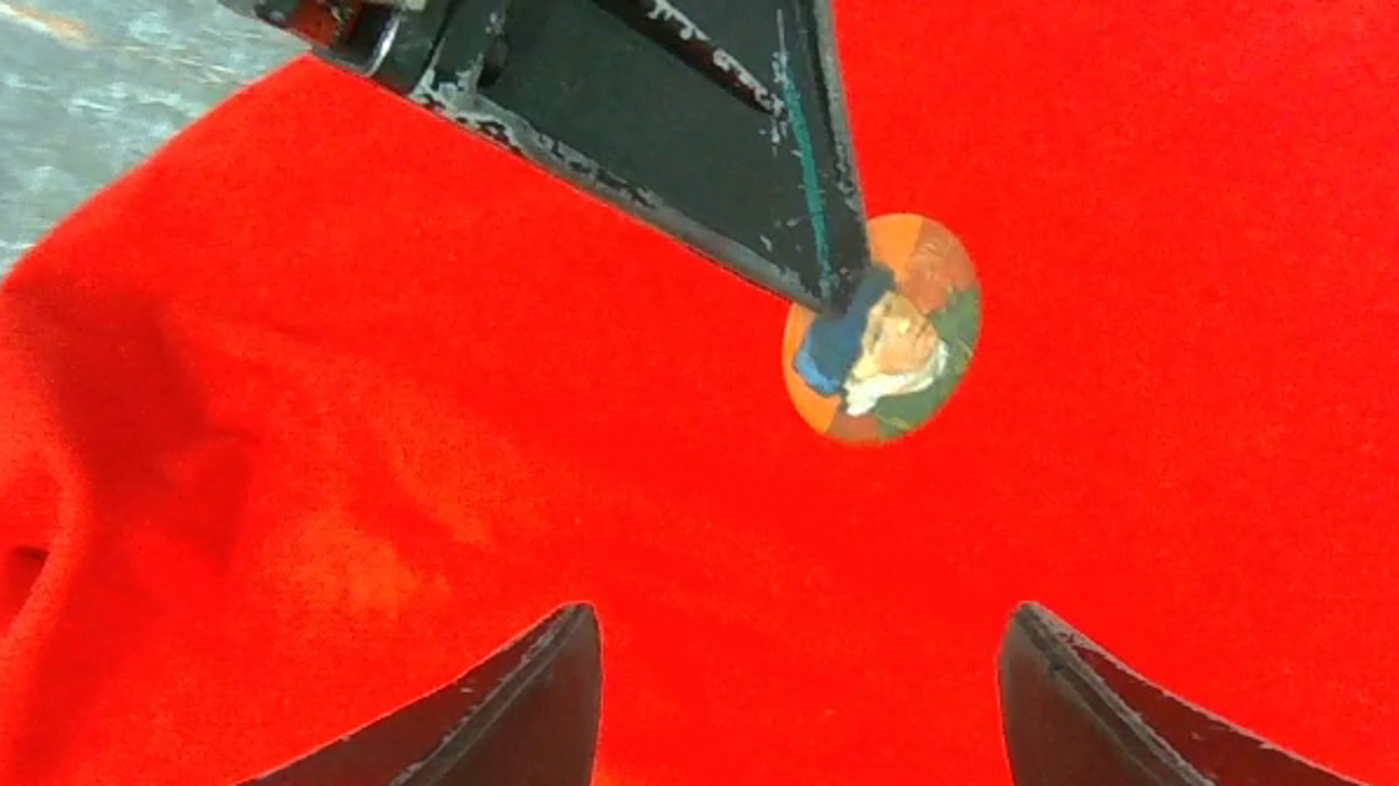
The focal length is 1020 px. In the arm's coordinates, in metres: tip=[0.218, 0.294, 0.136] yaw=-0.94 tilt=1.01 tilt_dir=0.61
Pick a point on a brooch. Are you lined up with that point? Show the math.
Brooch: pixel (888, 331)
Where the gripper would land, going straight down: (786, 629)
Offset right in the picture ≈ 0.017 m
Offset up in the picture ≈ 0.053 m
Picture right, in the arm's axes = (cos(yaw), sin(yaw)) = (cos(-0.94), sin(-0.94)) = (0.590, -0.808)
Picture up, in the arm's axes = (-sin(yaw), cos(yaw)) = (0.808, 0.590)
Move = offset right × picture right + offset up × picture up = 0.017 × (0.590, -0.808) + 0.053 × (0.808, 0.590) = (0.053, 0.018) m
Target = tip + move = (0.218, 0.294) + (0.053, 0.018) = (0.271, 0.312) m
Distance to move = √(0.053² + 0.018²) = 0.056 m
Lined up (within 0.02 m)? 0.056 ≥ 0.02, so no
